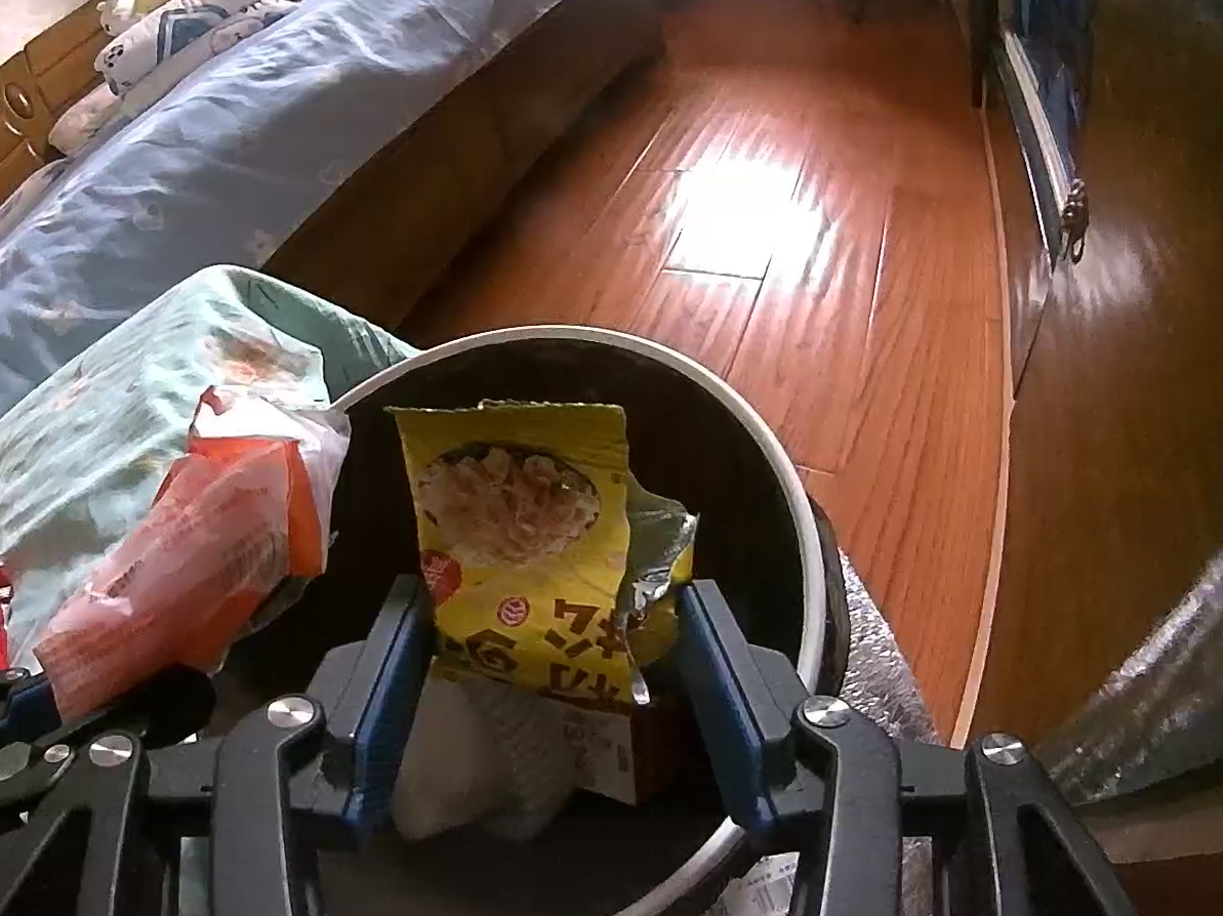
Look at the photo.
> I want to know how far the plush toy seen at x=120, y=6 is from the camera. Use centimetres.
Roughly 117.3 centimetres
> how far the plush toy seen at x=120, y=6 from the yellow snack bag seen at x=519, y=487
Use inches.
Roughly 78.6 inches
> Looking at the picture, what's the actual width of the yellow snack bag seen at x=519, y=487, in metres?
Roughly 0.038 metres
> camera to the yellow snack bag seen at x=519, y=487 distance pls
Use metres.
Roughly 0.117 metres
